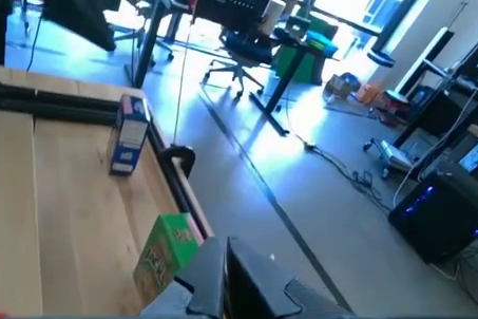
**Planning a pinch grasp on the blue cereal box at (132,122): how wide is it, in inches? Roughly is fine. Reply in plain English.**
A gripper closing on the blue cereal box at (132,122) needs an opening of about 2 in.

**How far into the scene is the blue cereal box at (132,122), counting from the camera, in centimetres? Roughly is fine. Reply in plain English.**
The blue cereal box at (132,122) lies at roughly 56 cm from the camera.

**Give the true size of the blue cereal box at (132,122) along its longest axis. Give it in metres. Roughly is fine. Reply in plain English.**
The physical length of the blue cereal box at (132,122) comes to roughly 0.14 m.

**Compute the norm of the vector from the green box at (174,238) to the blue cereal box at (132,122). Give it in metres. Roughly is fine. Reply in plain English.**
The green box at (174,238) and the blue cereal box at (132,122) sit about 0.25 m from each other.

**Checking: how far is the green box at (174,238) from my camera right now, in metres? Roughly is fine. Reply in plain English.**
Measured from the camera, the green box at (174,238) is 0.38 m away.

